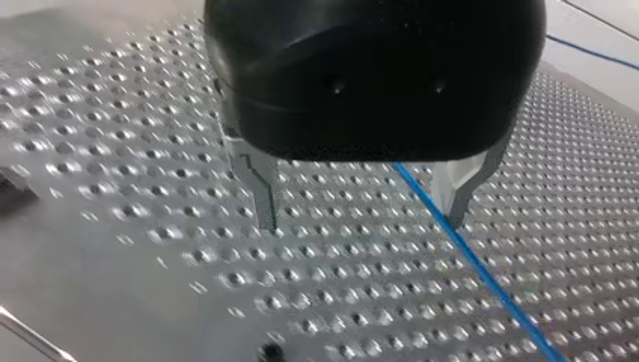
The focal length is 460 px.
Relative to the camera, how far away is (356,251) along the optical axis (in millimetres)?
261

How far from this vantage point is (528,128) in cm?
48.5

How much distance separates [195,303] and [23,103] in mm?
150

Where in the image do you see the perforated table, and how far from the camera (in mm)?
(113, 151), 246 mm

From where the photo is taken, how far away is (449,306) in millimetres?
256

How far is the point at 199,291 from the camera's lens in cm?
20.5

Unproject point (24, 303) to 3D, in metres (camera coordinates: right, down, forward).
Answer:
(-0.114, 0.041, 0.174)

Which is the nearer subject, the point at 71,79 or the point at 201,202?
the point at 201,202

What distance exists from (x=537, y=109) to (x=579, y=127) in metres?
0.057

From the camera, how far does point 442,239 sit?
29.8cm

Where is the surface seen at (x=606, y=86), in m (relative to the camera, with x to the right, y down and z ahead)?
(0.646, -0.249, 1.053)

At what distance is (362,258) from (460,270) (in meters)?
0.067

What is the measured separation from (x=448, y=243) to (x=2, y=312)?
23.7cm

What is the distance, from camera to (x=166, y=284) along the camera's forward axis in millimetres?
202

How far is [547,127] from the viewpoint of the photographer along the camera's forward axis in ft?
1.667

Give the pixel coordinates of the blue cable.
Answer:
(484,272)

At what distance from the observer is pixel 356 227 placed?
275 mm

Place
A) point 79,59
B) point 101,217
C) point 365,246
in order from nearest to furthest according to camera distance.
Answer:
1. point 101,217
2. point 365,246
3. point 79,59

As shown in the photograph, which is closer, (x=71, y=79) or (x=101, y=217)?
(x=101, y=217)
